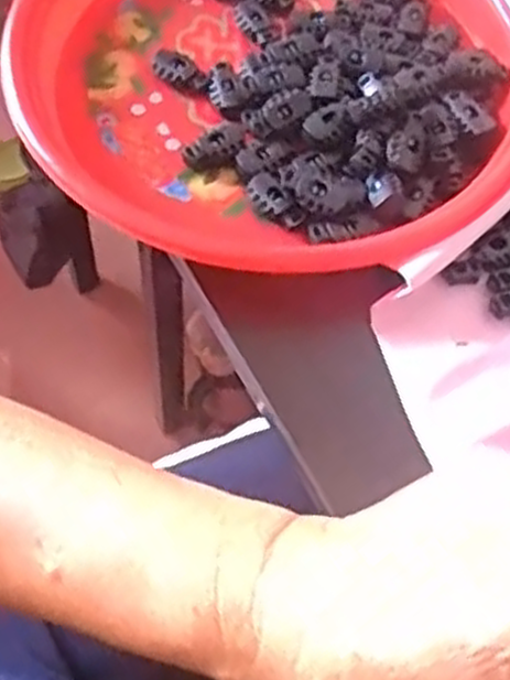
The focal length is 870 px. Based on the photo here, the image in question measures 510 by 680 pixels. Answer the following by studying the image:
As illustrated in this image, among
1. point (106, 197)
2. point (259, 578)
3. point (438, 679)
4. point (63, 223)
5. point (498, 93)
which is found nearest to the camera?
point (438, 679)

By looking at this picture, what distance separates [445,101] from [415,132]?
0.095ft

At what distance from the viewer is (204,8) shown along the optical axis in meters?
0.427

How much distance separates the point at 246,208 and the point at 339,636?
0.627 feet

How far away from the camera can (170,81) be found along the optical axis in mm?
394

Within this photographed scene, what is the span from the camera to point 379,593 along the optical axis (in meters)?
0.243

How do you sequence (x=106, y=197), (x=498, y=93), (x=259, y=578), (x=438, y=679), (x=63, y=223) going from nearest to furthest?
(x=438, y=679) → (x=259, y=578) → (x=106, y=197) → (x=498, y=93) → (x=63, y=223)

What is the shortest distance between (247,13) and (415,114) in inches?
4.16

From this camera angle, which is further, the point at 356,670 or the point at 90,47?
the point at 90,47

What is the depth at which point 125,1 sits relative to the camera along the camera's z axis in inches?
16.54

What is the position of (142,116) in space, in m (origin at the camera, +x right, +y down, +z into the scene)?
(-0.051, -0.102, 0.390)

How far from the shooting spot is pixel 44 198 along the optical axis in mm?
957

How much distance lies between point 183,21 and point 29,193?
576 millimetres

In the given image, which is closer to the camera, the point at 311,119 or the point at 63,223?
the point at 311,119

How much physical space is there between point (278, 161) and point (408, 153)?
0.184 ft

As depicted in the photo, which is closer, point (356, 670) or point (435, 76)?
point (356, 670)

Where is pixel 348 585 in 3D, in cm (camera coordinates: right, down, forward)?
(2.6, 6.7, 24.6)

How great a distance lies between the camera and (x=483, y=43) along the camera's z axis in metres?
0.415

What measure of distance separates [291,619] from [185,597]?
3.0 centimetres

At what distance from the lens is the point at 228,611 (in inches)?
9.58

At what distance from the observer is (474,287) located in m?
0.355

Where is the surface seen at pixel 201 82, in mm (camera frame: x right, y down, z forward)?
(-25, -118, 392)

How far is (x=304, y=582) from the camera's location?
24.7 centimetres
